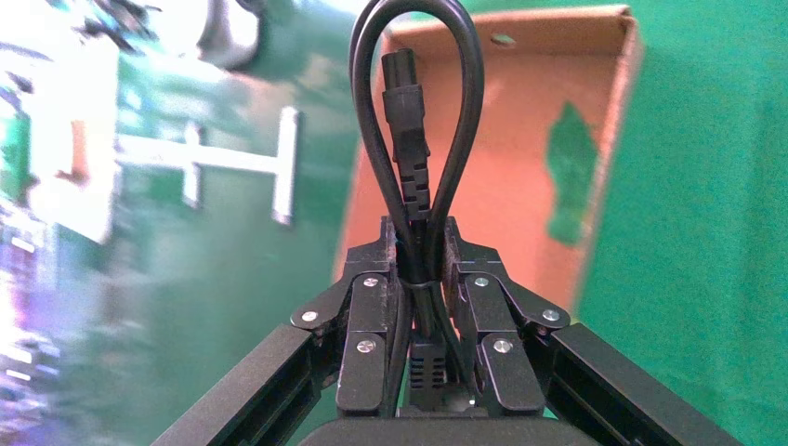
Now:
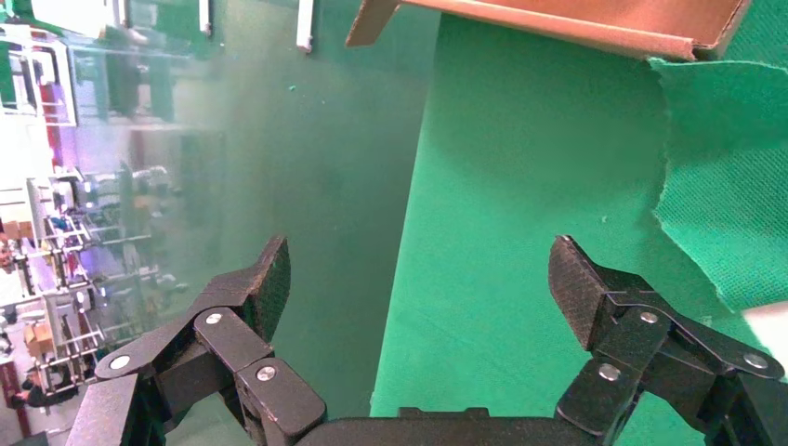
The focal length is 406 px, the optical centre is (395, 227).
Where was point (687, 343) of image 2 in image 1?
on the gripper
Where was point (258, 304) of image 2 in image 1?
on the gripper
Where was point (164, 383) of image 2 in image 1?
on the gripper
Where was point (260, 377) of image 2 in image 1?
on the gripper
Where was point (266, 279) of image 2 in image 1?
on the gripper
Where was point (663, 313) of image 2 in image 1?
on the gripper
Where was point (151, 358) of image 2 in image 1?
on the gripper
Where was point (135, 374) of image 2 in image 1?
on the gripper
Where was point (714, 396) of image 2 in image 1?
on the gripper
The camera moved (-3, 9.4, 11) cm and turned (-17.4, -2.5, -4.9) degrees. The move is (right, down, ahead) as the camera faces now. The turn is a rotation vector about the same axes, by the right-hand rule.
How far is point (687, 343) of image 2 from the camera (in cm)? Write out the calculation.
In image 1: it moves with the camera, so can't triangulate
Depth ~ 10.1 cm
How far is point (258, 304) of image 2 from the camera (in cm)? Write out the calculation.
In image 1: it moves with the camera, so can't triangulate
Depth ~ 12.1 cm
